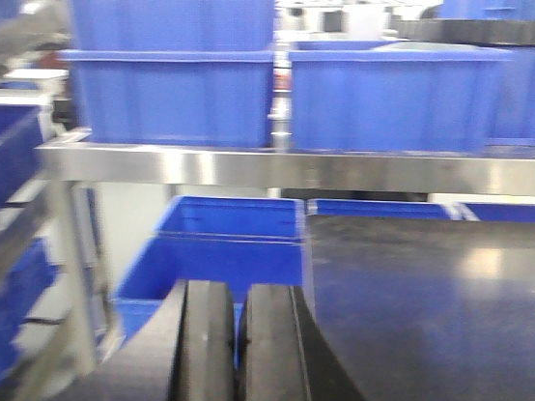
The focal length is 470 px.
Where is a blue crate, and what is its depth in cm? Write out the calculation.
Location: (173, 99)
Edges: (78, 98), (271, 99)
Size in pixels = √((271 - 78)² + (99 - 98)²) = 193 px
Real size ≈ 33.3 cm
Depth = focal length × real size / size in pixels = 470 × 33.3 / 193 = 81.1 cm
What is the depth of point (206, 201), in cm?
136.6
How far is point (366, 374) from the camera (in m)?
0.41
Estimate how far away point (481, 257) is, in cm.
60.6
